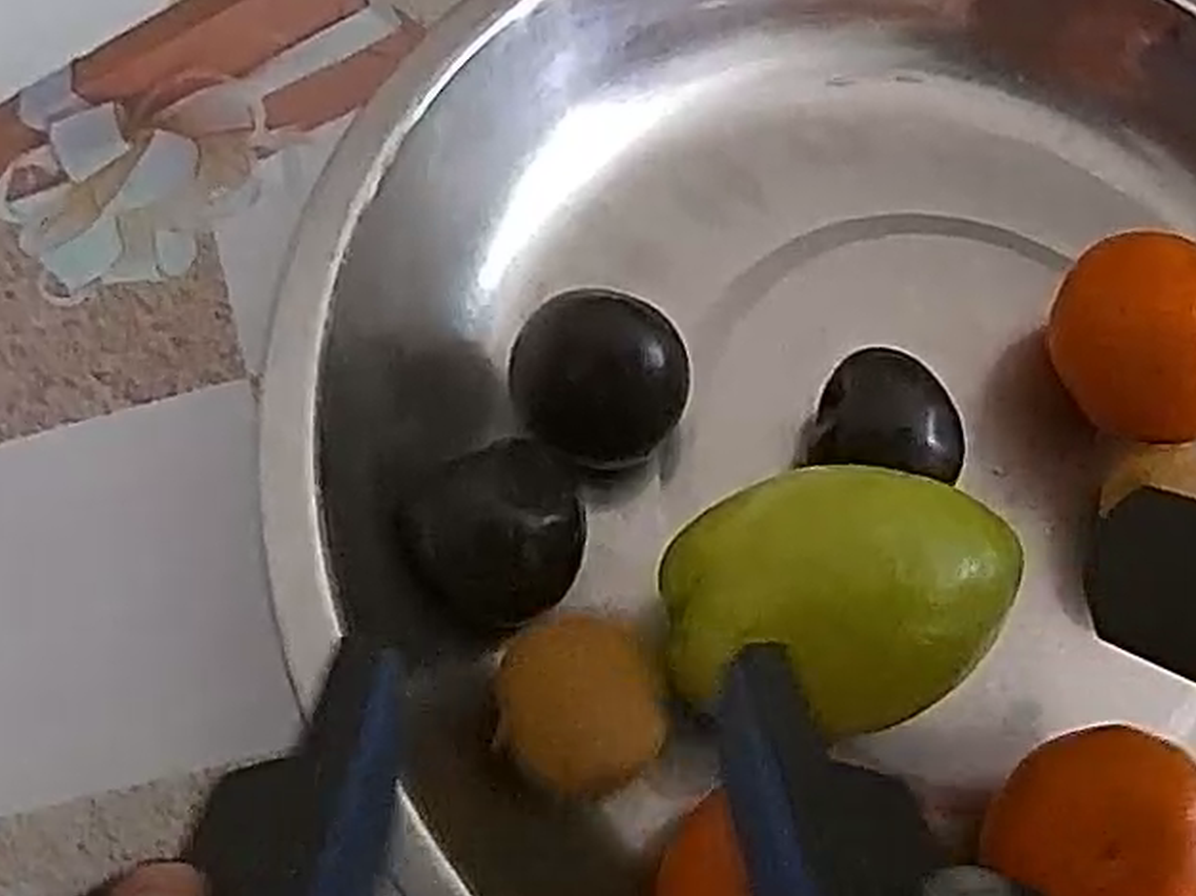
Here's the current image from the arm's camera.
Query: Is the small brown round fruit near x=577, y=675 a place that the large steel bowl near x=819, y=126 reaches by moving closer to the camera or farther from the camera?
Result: closer
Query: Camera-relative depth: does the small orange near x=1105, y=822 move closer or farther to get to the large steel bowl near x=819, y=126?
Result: farther
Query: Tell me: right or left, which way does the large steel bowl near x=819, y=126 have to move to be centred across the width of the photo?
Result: left
